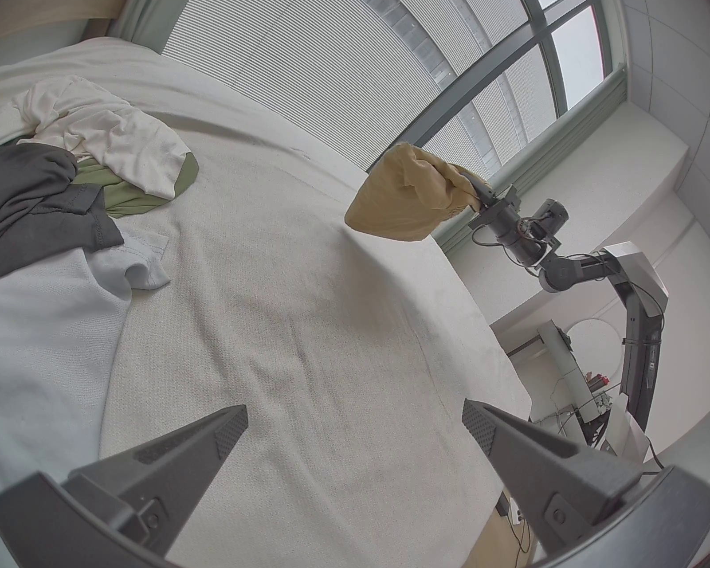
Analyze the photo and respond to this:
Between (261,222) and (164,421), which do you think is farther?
(261,222)

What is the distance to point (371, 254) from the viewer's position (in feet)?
1.72

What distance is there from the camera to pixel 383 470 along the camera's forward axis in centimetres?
20.5

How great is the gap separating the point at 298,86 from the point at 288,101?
90 millimetres

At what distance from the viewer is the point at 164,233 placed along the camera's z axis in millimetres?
198

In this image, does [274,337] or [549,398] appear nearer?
[274,337]

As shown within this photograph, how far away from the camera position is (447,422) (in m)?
0.33

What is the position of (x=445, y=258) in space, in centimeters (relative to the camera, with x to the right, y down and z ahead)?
(51.5, -14.6, 126.0)

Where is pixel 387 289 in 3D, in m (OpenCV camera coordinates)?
(0.067, 0.012, 0.471)

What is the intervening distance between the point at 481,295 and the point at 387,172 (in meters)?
1.89

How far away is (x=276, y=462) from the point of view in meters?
0.15

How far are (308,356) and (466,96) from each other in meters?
1.58

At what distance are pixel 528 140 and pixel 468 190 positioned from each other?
6.188 feet

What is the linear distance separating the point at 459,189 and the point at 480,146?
4.960 ft

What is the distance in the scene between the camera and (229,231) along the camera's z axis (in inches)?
10.56

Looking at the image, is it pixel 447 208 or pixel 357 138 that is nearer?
pixel 447 208

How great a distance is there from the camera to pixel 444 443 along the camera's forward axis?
0.29 m

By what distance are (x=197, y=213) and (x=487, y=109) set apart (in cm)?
173.8

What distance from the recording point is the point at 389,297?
1.495 ft

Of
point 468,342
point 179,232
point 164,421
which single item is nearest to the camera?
point 164,421

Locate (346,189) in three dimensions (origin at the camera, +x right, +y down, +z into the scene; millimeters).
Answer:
(-28, -306, 711)

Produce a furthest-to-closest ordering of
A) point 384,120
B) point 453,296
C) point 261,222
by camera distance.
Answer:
point 384,120 > point 453,296 > point 261,222

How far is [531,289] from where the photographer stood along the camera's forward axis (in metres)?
1.60
